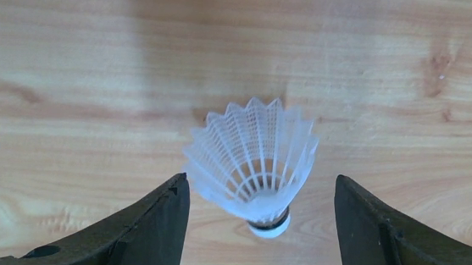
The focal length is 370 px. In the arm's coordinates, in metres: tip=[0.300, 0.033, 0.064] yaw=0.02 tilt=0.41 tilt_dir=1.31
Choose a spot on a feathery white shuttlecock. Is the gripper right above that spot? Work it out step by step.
Feathery white shuttlecock: at (249, 152)
Spot straight below the gripper: (250, 124)
Error right in the picture ≈ -0.001 m
Error up in the picture ≈ -0.015 m
Picture right, in the arm's axes = (cos(yaw), sin(yaw)) = (cos(0.02), sin(0.02)) = (1.000, 0.020)
Picture up, in the arm's axes = (-sin(yaw), cos(yaw)) = (-0.020, 1.000)
Move = error right × picture right + error up × picture up = -0.001 × (1.000, 0.020) + (-0.015) × (-0.020, 1.000) = (-0.001, -0.015) m
Target = tip + move = (0.300, 0.033) + (-0.001, -0.015) = (0.299, 0.018) m
Length of the move = √((-0.001)² + (-0.015)²) = 0.015 m
Lined up (within 0.02 m)? 0.015 < 0.02, so yes
